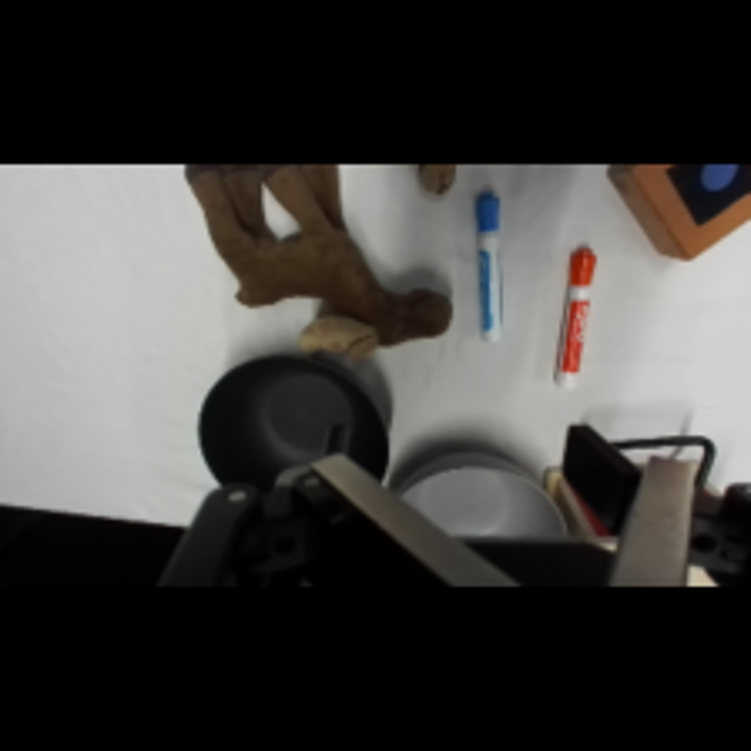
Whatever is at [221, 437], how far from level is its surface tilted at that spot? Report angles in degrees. 64
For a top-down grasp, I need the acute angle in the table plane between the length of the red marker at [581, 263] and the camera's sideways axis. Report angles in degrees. 88
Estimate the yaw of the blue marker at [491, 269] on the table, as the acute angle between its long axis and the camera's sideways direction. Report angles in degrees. 84
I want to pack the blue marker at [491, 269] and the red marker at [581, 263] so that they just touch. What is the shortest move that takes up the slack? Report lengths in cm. 5.4
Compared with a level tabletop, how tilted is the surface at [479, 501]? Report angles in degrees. 0
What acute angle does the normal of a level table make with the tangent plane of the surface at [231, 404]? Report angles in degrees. 27
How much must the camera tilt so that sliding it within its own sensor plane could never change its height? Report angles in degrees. 22
